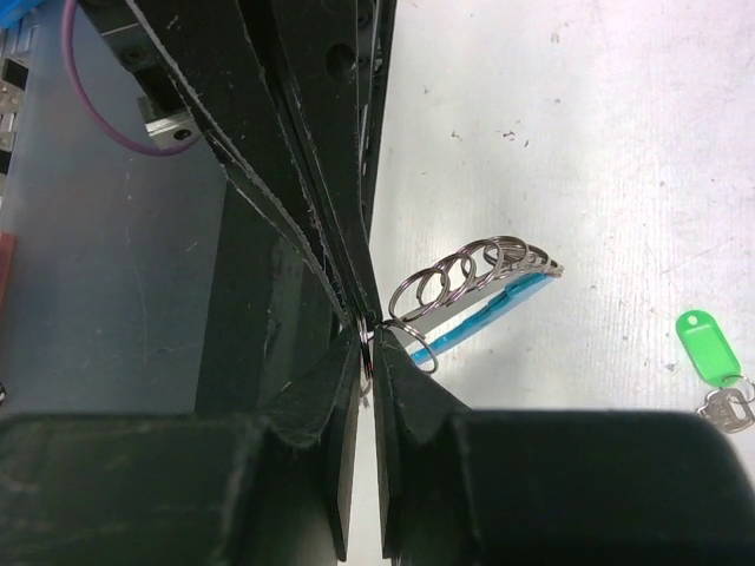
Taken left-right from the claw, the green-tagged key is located 21 centimetres to the right.
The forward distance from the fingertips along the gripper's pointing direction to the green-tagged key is 8 centimetres.
